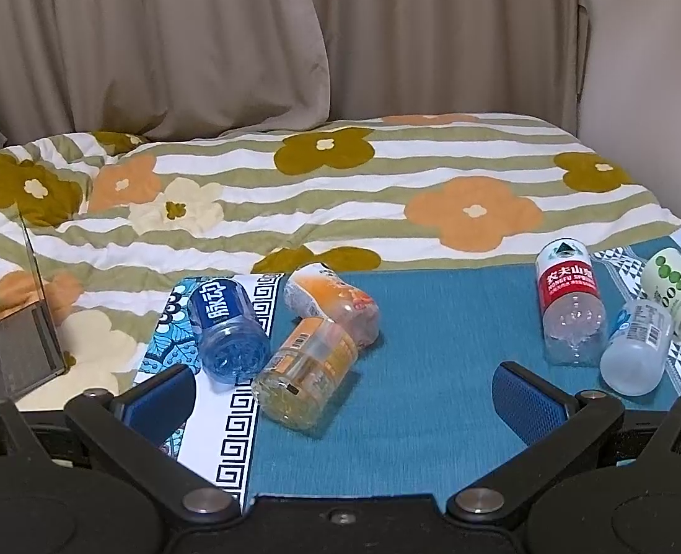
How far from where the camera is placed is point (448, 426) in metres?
0.363

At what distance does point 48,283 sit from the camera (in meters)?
0.889

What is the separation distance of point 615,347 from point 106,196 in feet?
4.062

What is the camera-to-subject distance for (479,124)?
1319 millimetres

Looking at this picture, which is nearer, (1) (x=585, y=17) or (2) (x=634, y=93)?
(2) (x=634, y=93)

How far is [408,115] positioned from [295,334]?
1.211 m

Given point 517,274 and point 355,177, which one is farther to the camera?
point 355,177

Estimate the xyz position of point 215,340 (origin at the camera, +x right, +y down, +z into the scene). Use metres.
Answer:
(-0.106, 0.054, 0.383)

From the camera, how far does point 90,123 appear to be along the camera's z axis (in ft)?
4.640

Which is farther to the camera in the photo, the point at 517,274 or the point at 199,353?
the point at 517,274

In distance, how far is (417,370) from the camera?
412 millimetres

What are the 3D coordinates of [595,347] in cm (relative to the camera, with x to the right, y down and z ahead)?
(23.4, 6.6, 37.7)

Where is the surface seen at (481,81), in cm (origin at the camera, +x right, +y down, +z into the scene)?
(49.1, -67.6, 145.5)

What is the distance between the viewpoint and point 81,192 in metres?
1.188

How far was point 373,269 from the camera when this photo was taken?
0.835m

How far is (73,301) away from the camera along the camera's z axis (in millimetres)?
838

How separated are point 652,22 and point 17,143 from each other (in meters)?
2.128

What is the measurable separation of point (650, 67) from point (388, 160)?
812mm

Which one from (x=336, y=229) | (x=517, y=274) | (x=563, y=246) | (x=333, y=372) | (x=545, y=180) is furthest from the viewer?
(x=545, y=180)

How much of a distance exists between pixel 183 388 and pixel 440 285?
40.3 cm

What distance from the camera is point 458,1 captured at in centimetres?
128.9

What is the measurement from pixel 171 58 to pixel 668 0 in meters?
1.493

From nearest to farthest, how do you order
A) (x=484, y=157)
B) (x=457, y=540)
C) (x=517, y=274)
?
1. (x=457, y=540)
2. (x=517, y=274)
3. (x=484, y=157)
